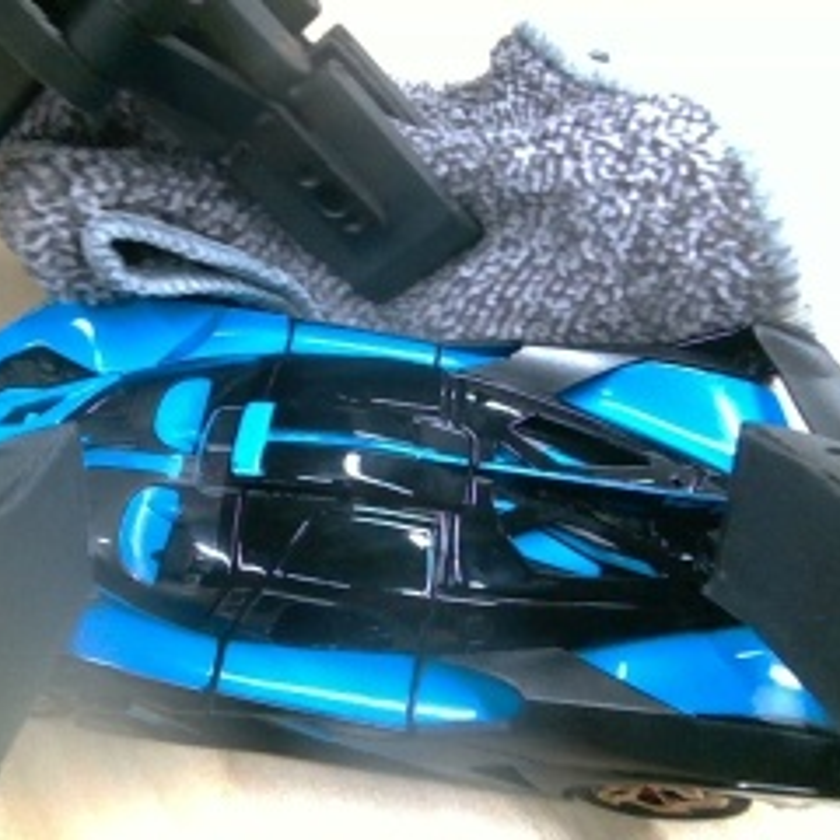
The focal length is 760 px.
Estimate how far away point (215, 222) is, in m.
0.12
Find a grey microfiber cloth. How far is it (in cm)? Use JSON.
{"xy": [631, 253], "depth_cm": 11.7}
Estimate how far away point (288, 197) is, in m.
0.12
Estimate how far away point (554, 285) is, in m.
0.12
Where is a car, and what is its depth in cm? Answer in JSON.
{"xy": [404, 516], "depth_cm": 10.0}
